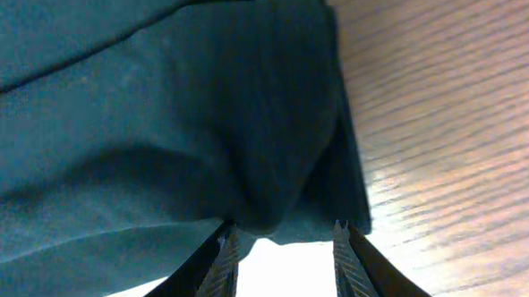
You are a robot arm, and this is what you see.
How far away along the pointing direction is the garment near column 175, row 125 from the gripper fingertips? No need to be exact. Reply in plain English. Around 1 inch forward.
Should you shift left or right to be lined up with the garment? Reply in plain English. Hmm, left.
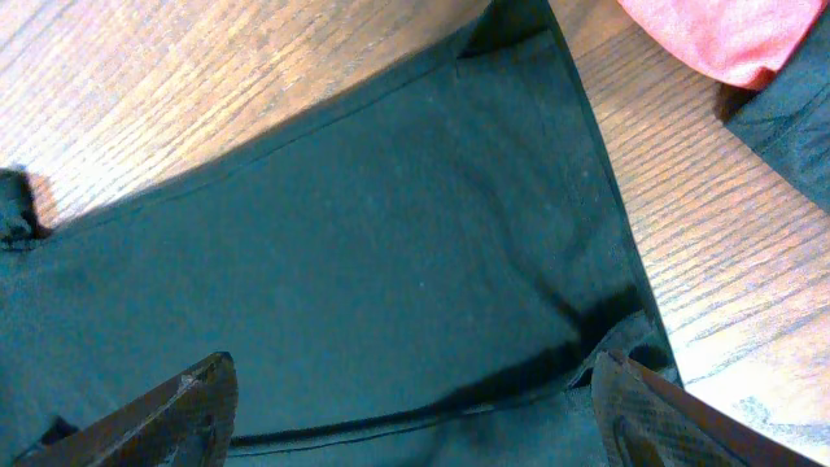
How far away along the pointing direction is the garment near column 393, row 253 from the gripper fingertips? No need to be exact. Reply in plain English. Around 5 inches forward.
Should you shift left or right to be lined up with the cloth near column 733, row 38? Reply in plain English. Hmm, right.
